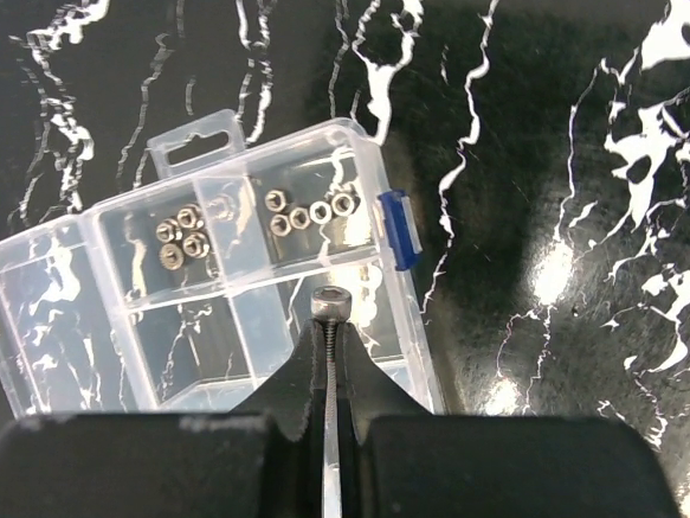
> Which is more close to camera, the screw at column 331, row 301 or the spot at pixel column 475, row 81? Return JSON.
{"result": "screw at column 331, row 301"}
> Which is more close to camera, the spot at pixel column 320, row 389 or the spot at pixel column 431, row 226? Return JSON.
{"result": "spot at pixel column 320, row 389"}
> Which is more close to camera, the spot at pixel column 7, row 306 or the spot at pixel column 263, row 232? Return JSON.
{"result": "spot at pixel column 263, row 232"}
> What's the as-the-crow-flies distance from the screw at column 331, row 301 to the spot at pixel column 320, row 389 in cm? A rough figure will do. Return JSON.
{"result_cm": 5}
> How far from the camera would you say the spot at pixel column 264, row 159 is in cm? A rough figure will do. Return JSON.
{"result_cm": 19}
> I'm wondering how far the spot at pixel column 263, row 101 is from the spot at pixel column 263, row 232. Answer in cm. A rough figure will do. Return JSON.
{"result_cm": 6}
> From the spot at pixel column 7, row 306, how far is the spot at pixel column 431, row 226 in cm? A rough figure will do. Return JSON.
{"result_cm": 27}
